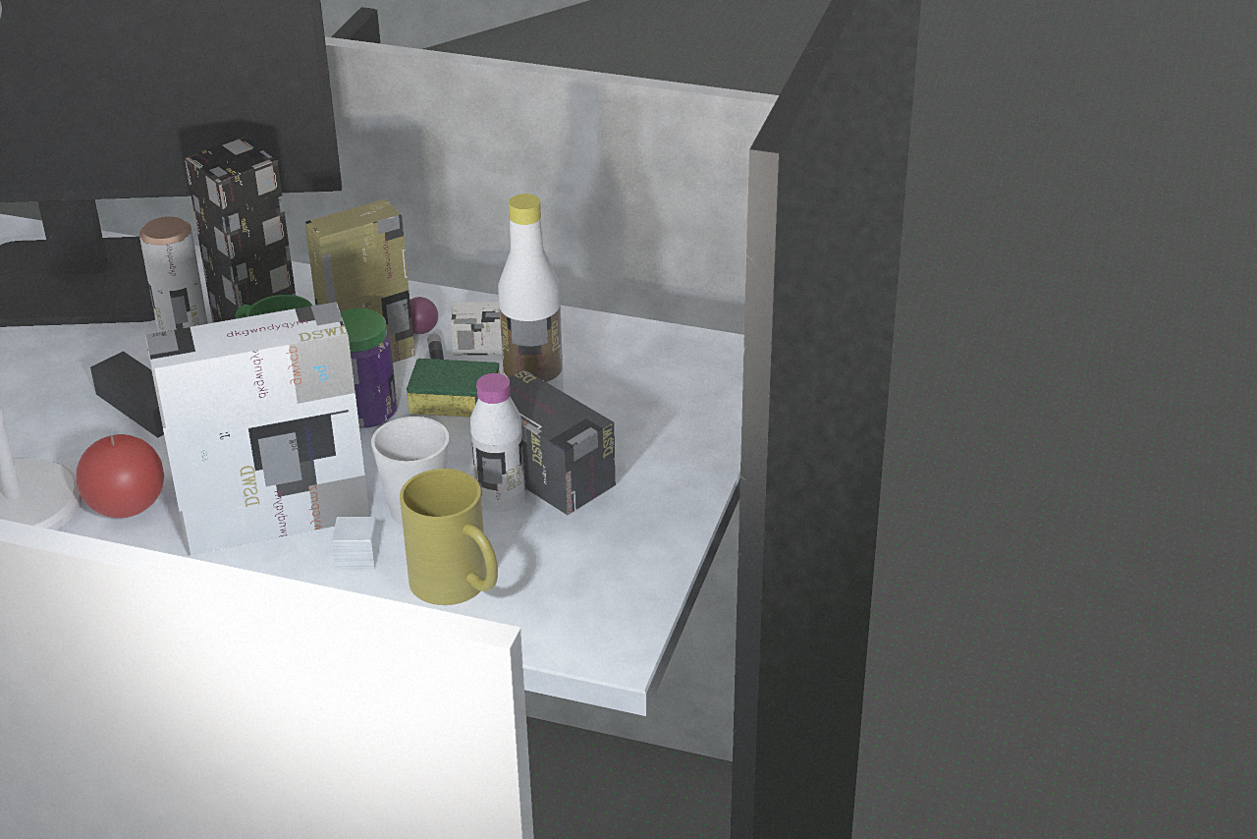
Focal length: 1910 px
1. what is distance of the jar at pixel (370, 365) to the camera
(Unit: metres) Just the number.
1.86
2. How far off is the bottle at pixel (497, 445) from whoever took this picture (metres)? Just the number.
1.75
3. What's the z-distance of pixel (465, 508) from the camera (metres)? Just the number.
1.71
